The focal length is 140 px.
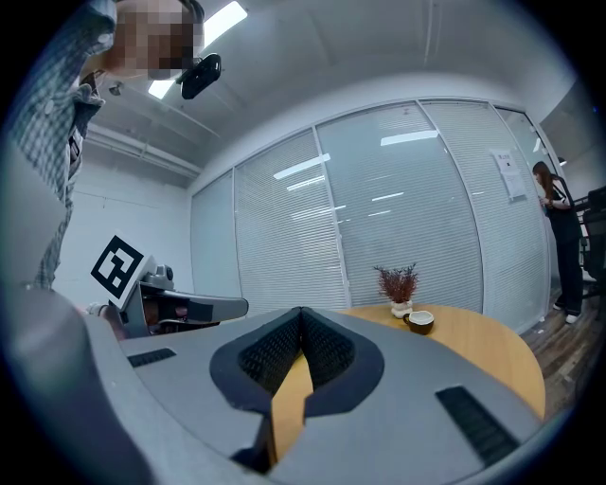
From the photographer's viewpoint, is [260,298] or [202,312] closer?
[202,312]

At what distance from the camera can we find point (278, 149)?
1.31 meters

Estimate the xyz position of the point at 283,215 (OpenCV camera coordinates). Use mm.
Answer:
(-188, -210, 1217)

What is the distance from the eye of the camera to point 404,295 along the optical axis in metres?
0.55

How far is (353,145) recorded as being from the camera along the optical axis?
1.02 meters

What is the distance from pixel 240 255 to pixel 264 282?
0.40 metres

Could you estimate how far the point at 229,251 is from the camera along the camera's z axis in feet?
4.73

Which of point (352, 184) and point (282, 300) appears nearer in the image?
point (352, 184)

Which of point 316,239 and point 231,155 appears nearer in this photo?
point 316,239

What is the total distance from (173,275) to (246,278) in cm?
127.0

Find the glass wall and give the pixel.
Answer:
(511, 175)

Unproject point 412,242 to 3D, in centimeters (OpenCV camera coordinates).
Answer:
(71.0, 2.2, 82.3)

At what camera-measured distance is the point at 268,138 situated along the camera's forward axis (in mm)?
1368

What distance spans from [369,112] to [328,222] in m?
1.10

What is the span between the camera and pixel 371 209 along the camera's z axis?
0.95 m

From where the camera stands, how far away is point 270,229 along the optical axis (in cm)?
125.8

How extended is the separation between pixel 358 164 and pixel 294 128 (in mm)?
796

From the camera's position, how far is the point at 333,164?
3.539ft
